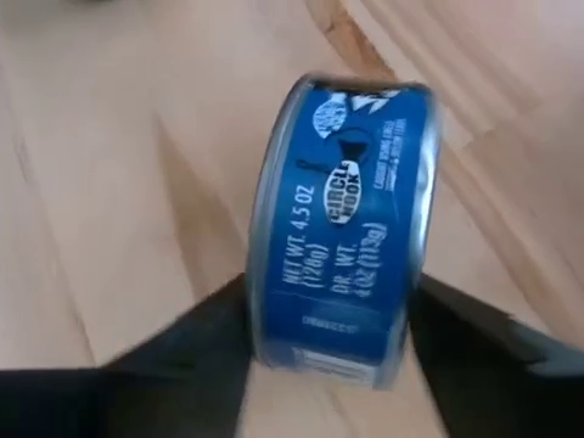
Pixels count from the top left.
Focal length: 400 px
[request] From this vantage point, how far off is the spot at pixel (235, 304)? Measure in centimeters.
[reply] Its depth is about 8.3 centimeters.
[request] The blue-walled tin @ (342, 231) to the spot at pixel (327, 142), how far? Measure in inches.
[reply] roughly 0.8 inches
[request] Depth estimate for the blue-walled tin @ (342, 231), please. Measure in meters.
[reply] Its depth is about 0.080 meters.
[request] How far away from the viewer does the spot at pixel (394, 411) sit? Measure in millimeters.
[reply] Close to 140 millimeters.
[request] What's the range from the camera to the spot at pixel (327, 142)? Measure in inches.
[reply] 3.3 inches or so.
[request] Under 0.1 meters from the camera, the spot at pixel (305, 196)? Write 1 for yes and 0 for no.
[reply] 1
